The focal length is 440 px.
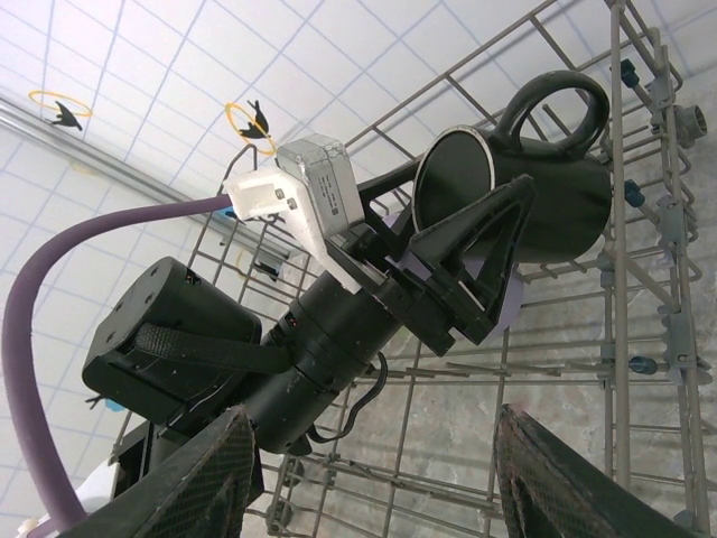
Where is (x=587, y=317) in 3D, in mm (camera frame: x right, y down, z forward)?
(191, 41, 370)

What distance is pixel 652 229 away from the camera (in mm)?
352

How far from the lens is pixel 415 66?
49.0cm

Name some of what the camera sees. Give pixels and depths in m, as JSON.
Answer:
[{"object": "mug", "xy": [549, 196], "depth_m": 0.246}]

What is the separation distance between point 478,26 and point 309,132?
0.288 meters

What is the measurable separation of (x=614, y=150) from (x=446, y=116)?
34.7cm

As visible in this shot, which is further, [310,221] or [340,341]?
[340,341]

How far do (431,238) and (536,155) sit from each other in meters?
0.086

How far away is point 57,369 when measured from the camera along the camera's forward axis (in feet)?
2.458

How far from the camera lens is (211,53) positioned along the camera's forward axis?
546mm

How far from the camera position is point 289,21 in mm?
478

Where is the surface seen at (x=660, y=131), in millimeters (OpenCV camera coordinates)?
(209, -97, 304)

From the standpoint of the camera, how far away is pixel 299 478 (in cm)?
56.0

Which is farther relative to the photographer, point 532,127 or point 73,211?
point 73,211

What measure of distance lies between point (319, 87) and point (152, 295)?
0.431 m

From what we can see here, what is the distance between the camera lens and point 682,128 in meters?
0.316

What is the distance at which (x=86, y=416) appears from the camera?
761mm

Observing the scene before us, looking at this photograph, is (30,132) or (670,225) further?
(30,132)
